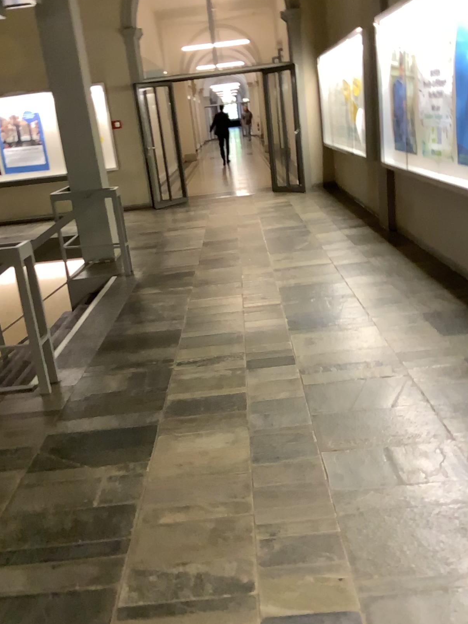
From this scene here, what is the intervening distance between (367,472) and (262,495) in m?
0.44

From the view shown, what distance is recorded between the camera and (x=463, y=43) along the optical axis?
4.17 metres

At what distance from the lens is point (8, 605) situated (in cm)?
205

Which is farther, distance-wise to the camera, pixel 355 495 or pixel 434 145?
pixel 434 145

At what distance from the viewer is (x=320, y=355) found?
147 inches

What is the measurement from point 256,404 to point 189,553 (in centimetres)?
114

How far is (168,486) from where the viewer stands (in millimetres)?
2605

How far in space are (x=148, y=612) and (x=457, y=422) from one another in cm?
161

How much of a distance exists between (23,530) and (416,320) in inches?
110

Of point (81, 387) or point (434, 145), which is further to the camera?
point (434, 145)

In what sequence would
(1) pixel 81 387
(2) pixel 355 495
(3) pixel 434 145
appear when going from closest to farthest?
(2) pixel 355 495 < (1) pixel 81 387 < (3) pixel 434 145

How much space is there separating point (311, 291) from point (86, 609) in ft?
11.1

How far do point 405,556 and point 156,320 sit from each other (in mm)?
3029

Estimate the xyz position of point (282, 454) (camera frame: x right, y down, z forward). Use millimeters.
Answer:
(214, 629, 2739)

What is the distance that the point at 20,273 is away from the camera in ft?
11.4

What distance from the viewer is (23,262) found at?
3489 millimetres

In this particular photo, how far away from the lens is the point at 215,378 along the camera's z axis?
3610 mm

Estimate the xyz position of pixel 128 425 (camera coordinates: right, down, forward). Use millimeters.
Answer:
(-545, 583, 3186)

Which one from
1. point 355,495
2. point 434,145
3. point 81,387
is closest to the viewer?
point 355,495

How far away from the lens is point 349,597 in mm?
1910

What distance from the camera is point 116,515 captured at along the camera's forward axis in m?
2.45

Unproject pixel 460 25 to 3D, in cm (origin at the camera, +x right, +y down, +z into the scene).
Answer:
(153, -194, 417)
